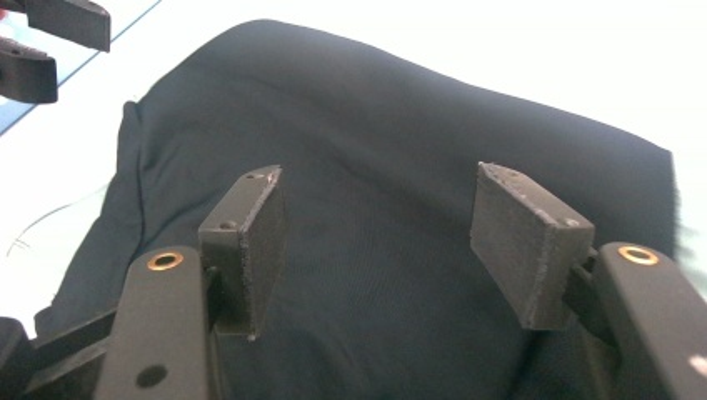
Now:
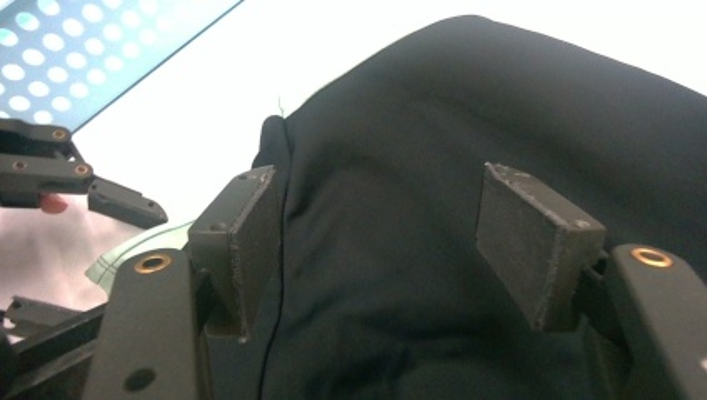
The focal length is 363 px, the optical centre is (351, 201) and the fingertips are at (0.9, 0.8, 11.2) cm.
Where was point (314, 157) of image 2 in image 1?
[159, 125]
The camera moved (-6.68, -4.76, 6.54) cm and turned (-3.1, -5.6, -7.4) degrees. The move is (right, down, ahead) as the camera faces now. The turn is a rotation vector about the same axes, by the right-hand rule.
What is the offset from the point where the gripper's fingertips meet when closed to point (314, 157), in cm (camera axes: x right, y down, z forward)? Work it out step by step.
In image 1: (159, 125)
Lens distortion: small
Without the rotation = (159, 125) rotated by (3.1, 5.6, 7.4) degrees = (212, 87)
Parallax in x = 212 - 314 = -102 px
Pixels from centre = 212 - 351 = -139 px
Depth = (focal length * move right - pixels from centre * move ahead) / parallax = (363 * (-6.68) - (-139) * 6.54) / (-102) = (-2424.84 - (-909.06)) / (-102) = -1515.78 / (-102) = 14.9 cm
Right of the camera = (x - centre x) * depth / focal length = (314 - 351) * 14.9 / 363 = -1.5 cm
Down from the camera = (y - centre y) * depth / focal length = (157 - 201) * 14.9 / 363 = -1.8 cm
Offset = (right, down, depth) - fingertips = (-1.5, -1.8, 14.9) - (0.9, 0.8, 11.2) = (-2.4, -2.6, 3.7) cm
Between the fingers? no
